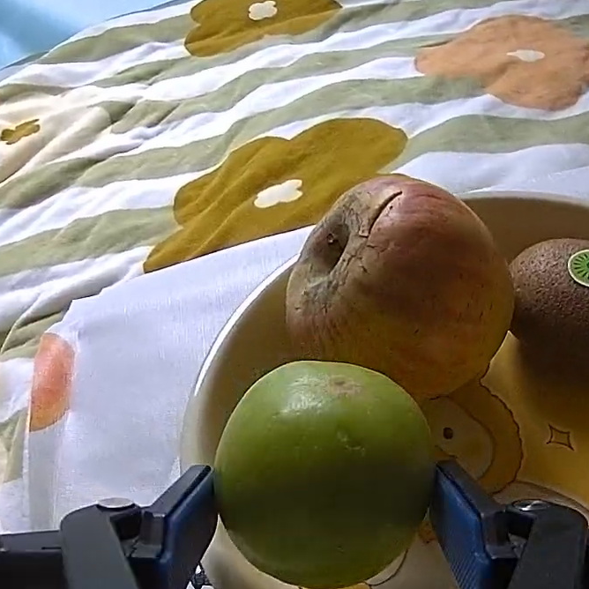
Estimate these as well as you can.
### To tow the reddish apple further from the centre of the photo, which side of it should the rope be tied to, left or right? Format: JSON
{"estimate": "right"}

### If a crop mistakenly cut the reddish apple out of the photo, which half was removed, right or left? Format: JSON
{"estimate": "right"}

